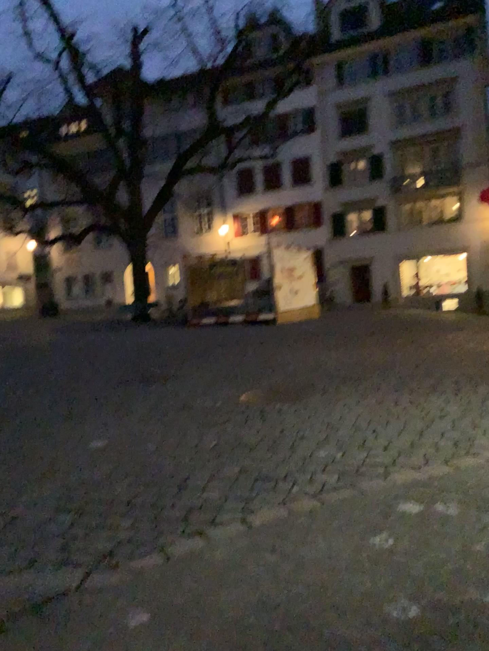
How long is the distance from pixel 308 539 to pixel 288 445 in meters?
1.34

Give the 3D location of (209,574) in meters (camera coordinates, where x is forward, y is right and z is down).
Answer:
(2.11, -0.13, 1.00)

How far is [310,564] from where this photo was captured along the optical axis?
83.1 inches

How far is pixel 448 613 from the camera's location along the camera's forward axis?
172cm

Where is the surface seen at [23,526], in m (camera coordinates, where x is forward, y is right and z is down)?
(2.76, -1.12, 1.06)

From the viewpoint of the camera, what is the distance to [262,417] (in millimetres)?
4340

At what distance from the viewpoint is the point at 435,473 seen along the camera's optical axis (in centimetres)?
292

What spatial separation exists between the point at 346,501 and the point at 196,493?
2.75ft

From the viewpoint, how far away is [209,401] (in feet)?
15.4

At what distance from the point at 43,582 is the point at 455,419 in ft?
9.25

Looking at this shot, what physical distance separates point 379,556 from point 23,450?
2.72 metres

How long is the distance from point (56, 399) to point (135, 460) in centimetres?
170

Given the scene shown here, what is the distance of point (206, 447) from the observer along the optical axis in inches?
146

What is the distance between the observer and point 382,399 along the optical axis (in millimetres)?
4547

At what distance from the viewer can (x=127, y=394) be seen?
498cm

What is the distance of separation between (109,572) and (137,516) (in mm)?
544

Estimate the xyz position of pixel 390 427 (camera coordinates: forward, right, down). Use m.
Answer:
(3.92, 1.06, 0.79)

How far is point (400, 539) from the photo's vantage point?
7.32 ft
